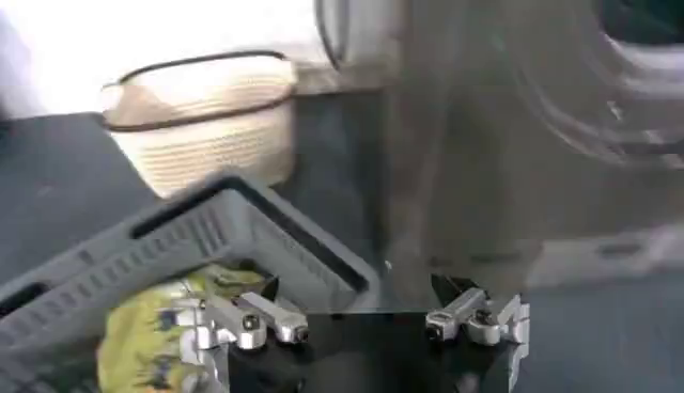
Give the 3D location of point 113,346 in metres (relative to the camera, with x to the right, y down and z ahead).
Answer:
(-0.285, 0.189, 0.441)

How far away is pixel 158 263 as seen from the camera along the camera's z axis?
0.52 metres

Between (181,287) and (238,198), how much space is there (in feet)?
0.49

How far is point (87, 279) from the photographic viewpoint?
46.8cm

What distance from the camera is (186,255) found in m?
0.55

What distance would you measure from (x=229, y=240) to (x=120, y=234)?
16.1 centimetres

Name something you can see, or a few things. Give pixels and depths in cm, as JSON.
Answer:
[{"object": "yellow-green cloth", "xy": [144, 331], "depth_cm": 44.7}]

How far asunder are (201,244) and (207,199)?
76 mm

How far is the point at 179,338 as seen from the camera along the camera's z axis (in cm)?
43.8

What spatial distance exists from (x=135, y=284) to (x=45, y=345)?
0.407ft

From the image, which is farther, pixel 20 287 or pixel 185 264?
pixel 185 264

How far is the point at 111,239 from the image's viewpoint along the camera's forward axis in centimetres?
47.1

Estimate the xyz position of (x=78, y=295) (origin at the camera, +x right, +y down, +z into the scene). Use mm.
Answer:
(-350, 132, 468)

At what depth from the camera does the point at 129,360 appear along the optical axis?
425mm

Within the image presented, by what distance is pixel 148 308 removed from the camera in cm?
47.0

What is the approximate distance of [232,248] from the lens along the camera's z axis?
59.1 cm
